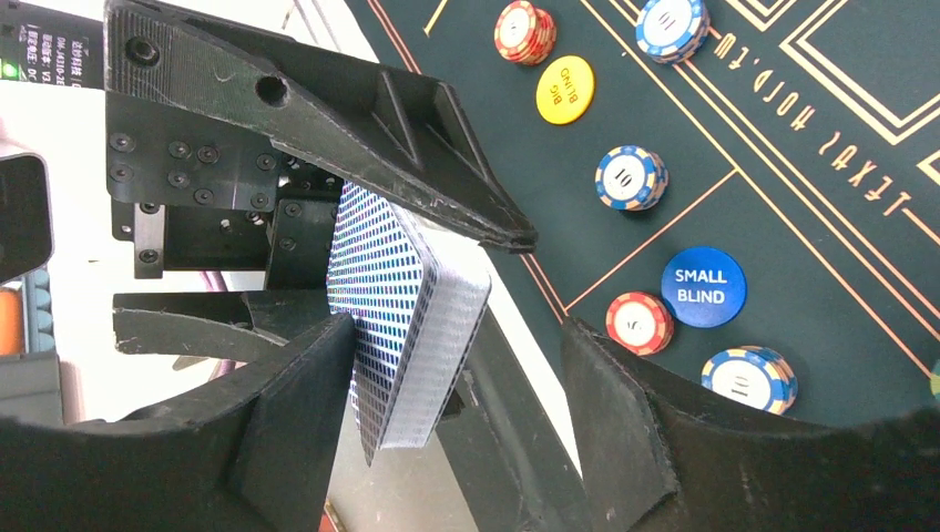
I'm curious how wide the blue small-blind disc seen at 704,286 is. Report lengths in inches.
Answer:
1.9 inches
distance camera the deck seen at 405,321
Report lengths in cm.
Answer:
11.7 centimeters
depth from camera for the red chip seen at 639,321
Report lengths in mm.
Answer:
304 millimeters
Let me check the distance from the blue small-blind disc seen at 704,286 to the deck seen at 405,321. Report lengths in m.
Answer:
0.231 meters
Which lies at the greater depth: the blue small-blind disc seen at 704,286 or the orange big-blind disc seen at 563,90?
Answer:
the orange big-blind disc
